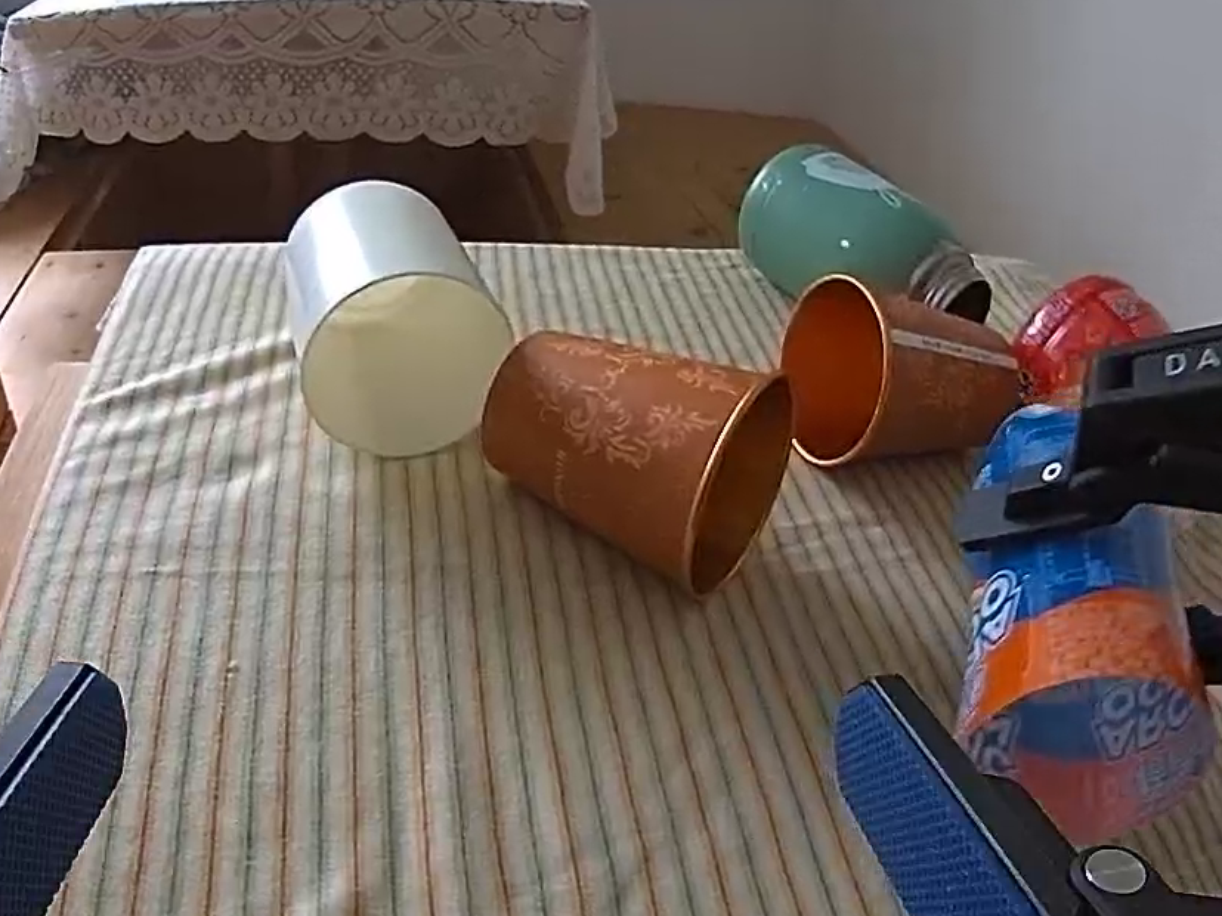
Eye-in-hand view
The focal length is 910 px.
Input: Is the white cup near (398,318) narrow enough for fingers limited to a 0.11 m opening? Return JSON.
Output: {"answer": true}
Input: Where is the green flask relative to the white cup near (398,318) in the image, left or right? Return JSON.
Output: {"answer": "right"}
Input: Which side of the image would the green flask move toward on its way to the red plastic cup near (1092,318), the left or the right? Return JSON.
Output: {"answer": "right"}
